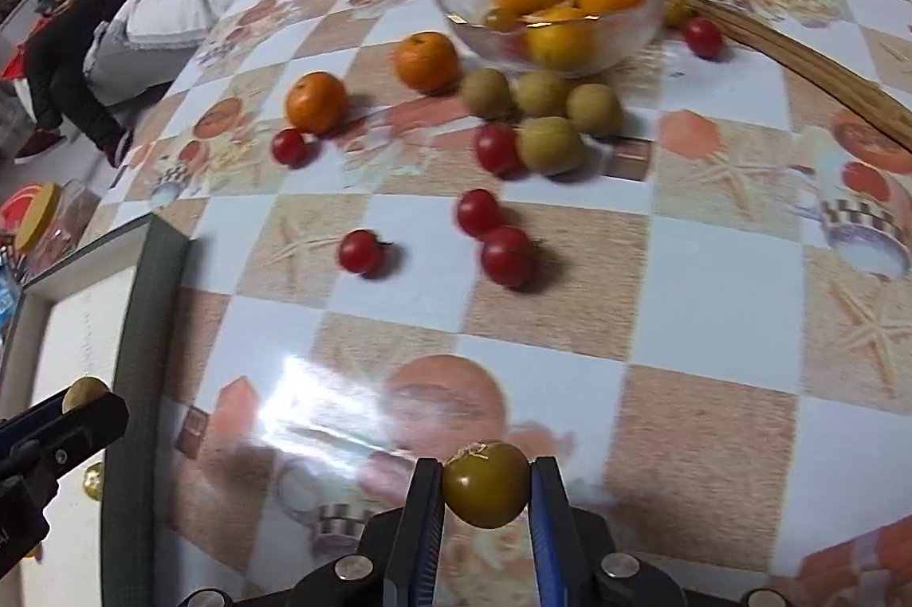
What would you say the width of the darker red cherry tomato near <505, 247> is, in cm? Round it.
2 cm.

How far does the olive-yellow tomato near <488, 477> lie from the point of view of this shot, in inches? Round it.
4 in.

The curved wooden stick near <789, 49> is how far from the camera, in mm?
186 mm.

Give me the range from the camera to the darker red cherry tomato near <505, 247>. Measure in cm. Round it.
18 cm.

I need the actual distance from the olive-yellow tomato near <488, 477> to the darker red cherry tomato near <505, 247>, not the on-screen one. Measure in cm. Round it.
10 cm.

